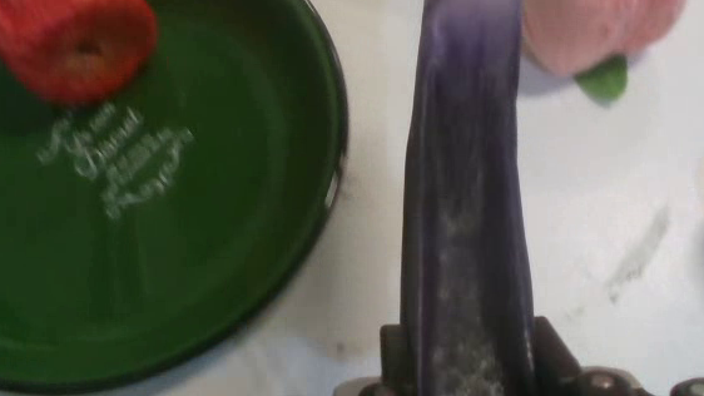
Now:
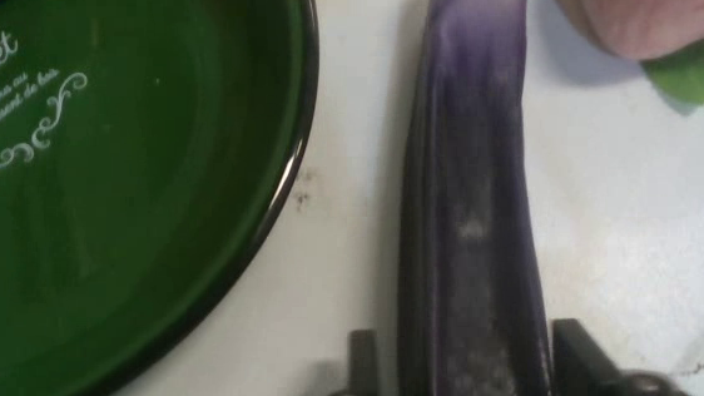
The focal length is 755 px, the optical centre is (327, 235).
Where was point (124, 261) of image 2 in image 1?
[234, 253]
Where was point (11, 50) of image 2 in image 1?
[138, 120]
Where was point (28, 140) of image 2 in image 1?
[159, 179]
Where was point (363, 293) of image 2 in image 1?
[396, 257]
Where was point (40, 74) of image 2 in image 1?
[160, 134]
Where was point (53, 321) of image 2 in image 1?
[194, 297]
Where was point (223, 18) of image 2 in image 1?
[278, 81]
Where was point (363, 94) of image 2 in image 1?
[380, 121]
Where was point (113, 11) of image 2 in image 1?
[202, 85]
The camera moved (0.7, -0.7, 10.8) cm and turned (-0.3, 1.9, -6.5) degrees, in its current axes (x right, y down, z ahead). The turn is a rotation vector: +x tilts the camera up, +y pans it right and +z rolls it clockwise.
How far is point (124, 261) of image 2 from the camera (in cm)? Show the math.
In image 1: (234, 253)
Lens distortion: small
With the camera's turn undone = (234, 253) rotated by (0.3, -1.9, 6.5) degrees = (207, 237)
Shift in x = 207 - 124 = 83 px
Pixels from centre = 207 - 327 = -120 px
Depth = (focal length * move right - pixels from centre * move ahead) / shift = (755 * 0.7 - (-120) * 10.8) / 83 = (528.5 - (-1296)) / 83 = 1824.5 / 83 = 22.0 cm
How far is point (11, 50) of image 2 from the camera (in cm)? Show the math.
In image 1: (138, 120)
Lens distortion: small
With the camera's turn undone = (138, 120) rotated by (0.3, -1.9, 6.5) degrees = (126, 93)
Shift in x = 126 - 11 = 115 px
Pixels from centre = 126 - 327 = -201 px
Depth = (focal length * move right - pixels from centre * move ahead) / shift = (755 * 0.7 - (-201) * 10.8) / 115 = (528.5 - (-2170.8)) / 115 = 2699.3 / 115 = 23.5 cm
